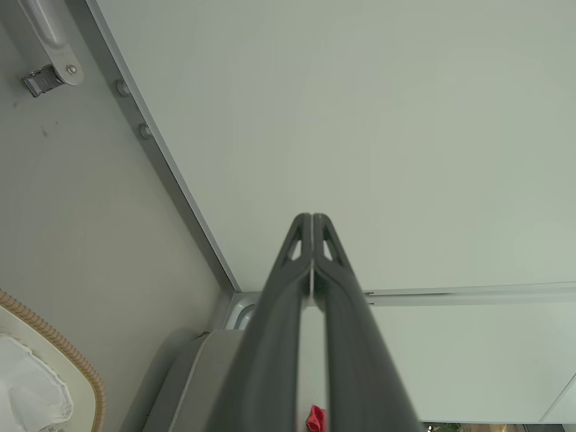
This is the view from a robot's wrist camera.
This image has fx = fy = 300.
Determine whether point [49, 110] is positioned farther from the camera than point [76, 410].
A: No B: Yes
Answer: B
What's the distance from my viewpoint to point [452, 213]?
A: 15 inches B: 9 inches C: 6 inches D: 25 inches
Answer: D
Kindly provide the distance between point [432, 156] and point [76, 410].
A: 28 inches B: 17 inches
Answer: A
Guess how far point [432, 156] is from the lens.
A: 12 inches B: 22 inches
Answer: B
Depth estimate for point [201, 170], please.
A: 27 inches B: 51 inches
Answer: A
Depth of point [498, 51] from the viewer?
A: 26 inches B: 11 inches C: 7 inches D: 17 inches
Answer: D
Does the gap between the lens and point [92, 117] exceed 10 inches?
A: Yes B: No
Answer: A
